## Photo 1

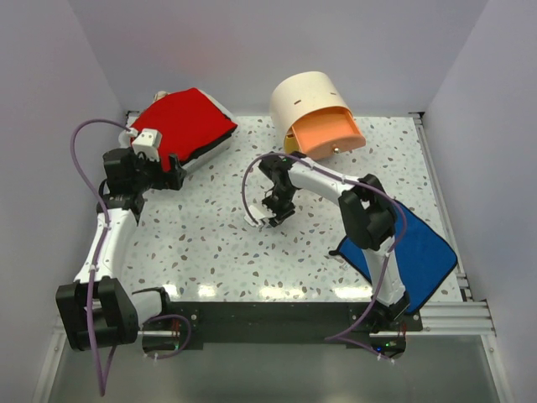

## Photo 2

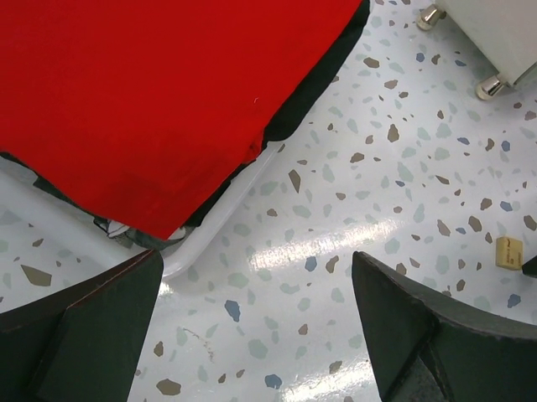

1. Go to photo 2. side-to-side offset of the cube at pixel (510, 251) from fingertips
I'd say 264 mm to the right.
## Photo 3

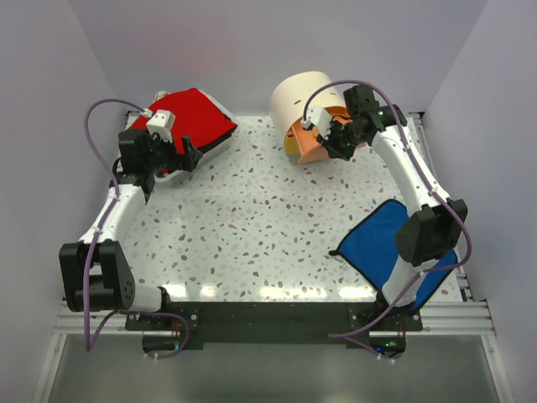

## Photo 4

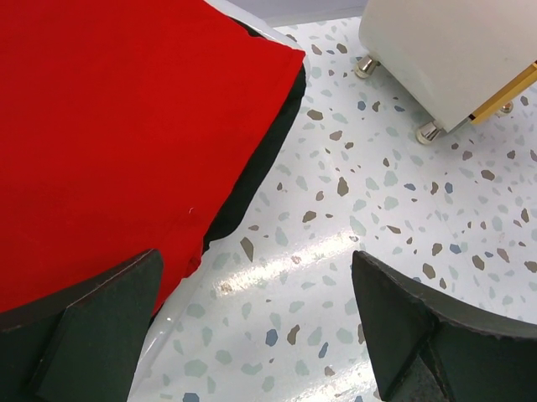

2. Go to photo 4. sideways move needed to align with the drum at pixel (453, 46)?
Roughly 184 mm to the right for the drum at pixel (453, 46).
